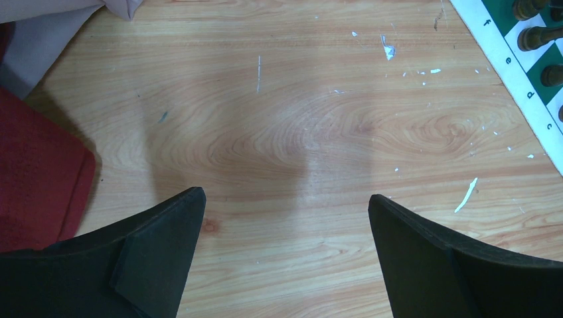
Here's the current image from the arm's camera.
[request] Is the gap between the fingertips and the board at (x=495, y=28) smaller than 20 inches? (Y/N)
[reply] Y
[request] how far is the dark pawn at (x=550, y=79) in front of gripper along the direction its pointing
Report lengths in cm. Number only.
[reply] 12.4
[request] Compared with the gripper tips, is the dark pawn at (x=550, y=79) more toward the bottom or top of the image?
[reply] top
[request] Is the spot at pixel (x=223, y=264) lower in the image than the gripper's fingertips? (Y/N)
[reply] Y
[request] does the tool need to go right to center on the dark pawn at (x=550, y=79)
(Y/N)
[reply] Y
